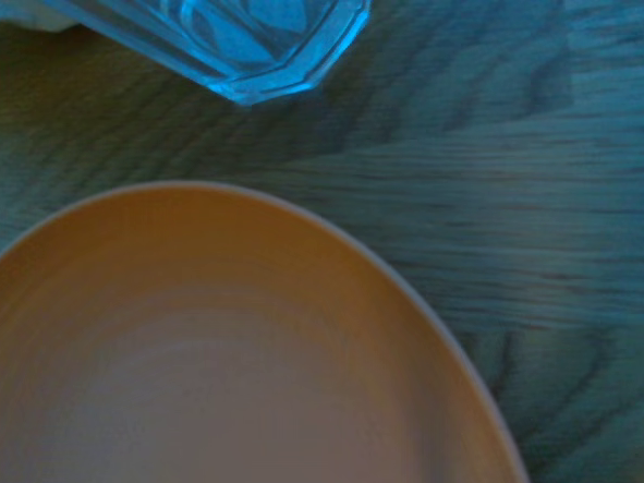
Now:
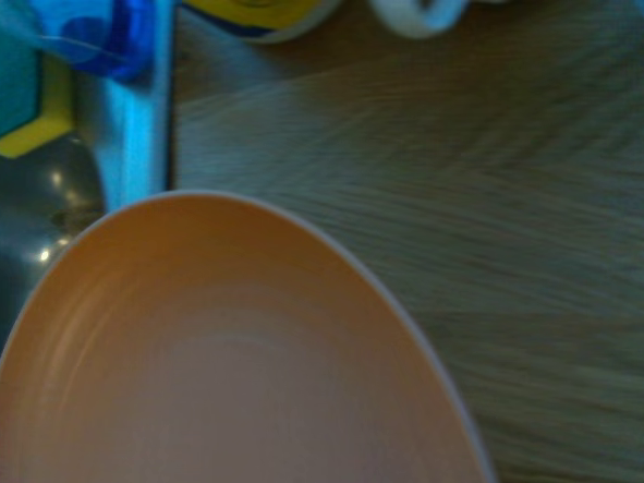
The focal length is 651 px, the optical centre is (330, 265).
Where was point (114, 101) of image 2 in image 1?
out of view
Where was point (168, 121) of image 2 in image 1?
out of view
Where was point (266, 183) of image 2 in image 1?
out of view
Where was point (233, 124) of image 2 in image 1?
out of view
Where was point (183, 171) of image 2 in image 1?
out of view
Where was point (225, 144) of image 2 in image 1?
out of view
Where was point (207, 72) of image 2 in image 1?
out of view
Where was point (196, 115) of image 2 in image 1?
out of view
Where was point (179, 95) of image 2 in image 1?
out of view
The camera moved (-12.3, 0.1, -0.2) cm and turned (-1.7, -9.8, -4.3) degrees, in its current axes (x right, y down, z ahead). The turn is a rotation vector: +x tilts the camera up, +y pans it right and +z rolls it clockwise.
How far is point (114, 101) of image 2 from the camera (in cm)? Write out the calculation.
Same point in image 1: out of view, so can't triangulate
Depth ≈ 39.6 cm
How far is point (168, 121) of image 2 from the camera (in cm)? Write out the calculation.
Same point in image 1: out of view, so can't triangulate
Depth ≈ 36.7 cm
